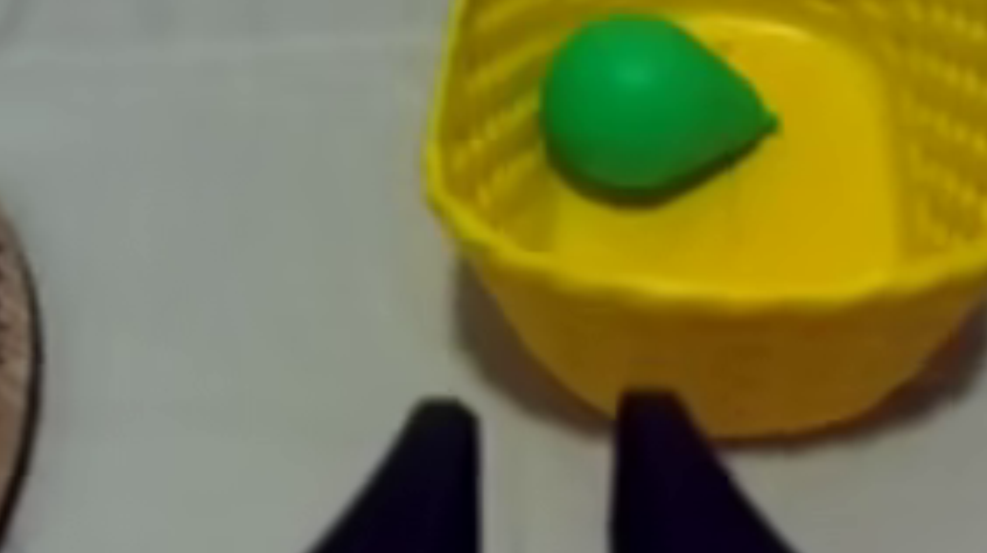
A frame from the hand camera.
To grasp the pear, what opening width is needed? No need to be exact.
3 inches

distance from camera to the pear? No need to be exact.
18 inches

